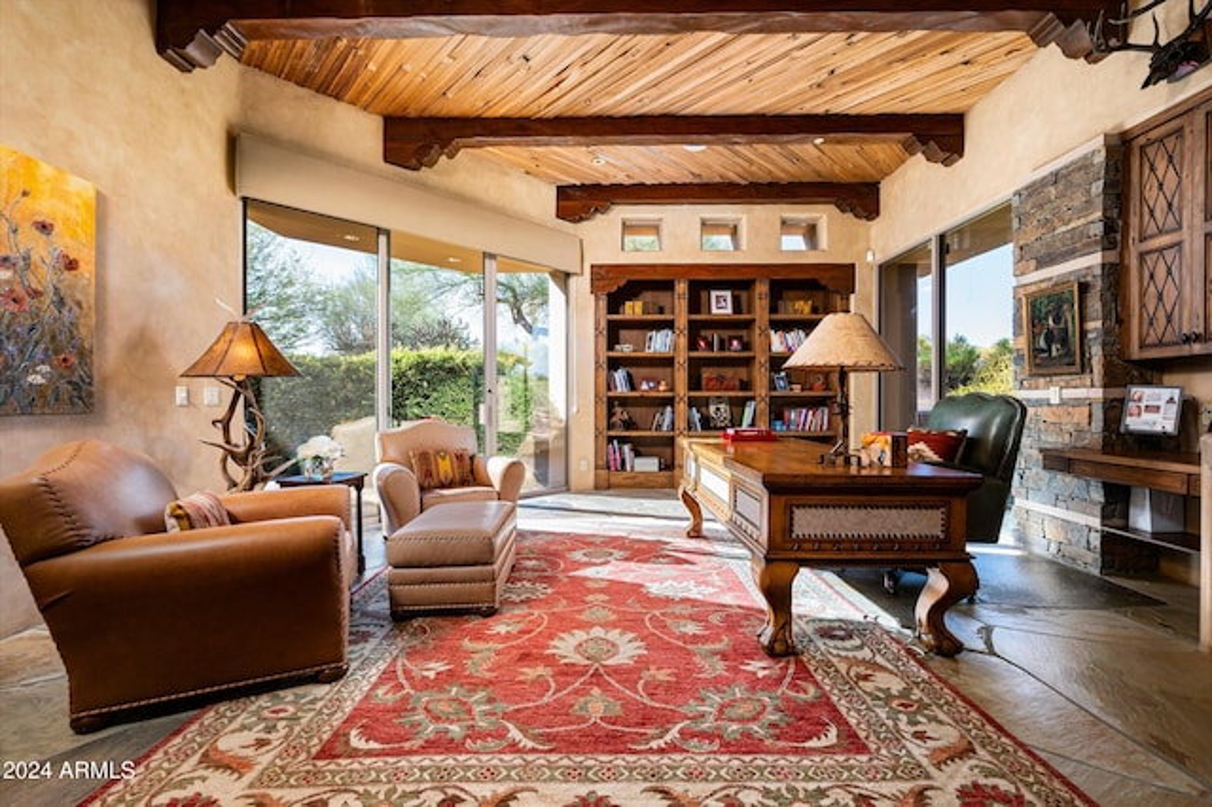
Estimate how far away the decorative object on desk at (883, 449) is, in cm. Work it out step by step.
Edges: (859, 449), (907, 449)
Physical size ≈ 20.2 cm
Size in pixels = 907 - 859 = 48 px
Focal length ≈ 590 px
Distance from the camera = focal length · physical size / size in pixels = 590 · 20.2 / 48 = 248.3 cm
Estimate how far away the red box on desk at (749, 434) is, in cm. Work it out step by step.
Edges: (722, 435), (776, 434)
Physical size ≈ 34.3 cm
Size in pixels = √((776 - 722)² + (435 - 434)²) = 54 px
Distance from the camera = focal length · physical size / size in pixels = 590 · 34.3 / 54 = 374.8 cm
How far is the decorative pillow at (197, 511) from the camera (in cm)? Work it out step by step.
Edges: (164, 516), (227, 510)
Physical size ≈ 23.4 cm
Size in pixels = √((227 - 164)² + (516 - 510)²) = 63 px
Distance from the camera = focal length · physical size / size in pixels = 590 · 23.4 / 63 = 219.1 cm
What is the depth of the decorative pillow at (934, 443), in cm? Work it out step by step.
Edges: (907, 440), (965, 443)
Physical size ≈ 31.8 cm
Size in pixels = √((965 - 907)² + (443 - 440)²) = 58 px
Distance from the camera = focal length · physical size / size in pixels = 590 · 31.8 / 58 = 323.5 cm
